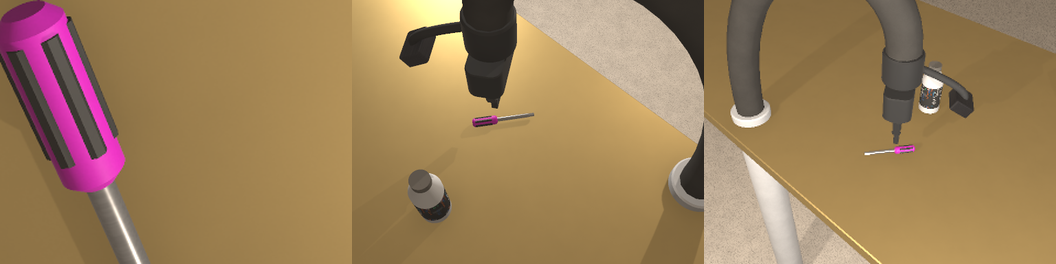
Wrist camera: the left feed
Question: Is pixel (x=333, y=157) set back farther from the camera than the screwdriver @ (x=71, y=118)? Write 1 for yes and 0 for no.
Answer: 1

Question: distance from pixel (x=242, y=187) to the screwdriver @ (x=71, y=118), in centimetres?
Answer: ~5.2 cm

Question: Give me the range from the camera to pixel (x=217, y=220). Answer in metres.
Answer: ~0.201 m

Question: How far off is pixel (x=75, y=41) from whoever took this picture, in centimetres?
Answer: ~16.3 cm

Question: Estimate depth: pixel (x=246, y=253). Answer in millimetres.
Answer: ~207 mm

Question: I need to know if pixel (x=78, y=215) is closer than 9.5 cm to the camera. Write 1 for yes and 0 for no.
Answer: 0

